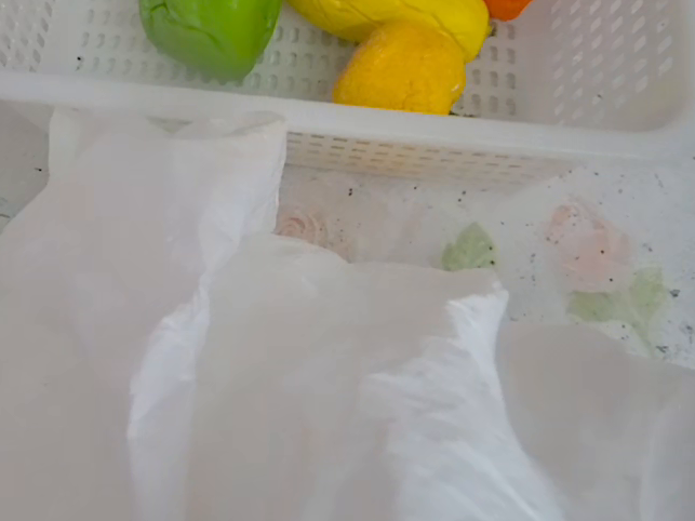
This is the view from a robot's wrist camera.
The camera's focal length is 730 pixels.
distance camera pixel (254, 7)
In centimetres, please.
37

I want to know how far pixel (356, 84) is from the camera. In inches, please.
14

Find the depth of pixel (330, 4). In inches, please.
16

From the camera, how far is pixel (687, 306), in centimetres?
41

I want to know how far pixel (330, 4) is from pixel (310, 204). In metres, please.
0.10

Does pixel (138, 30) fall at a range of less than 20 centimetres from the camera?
No

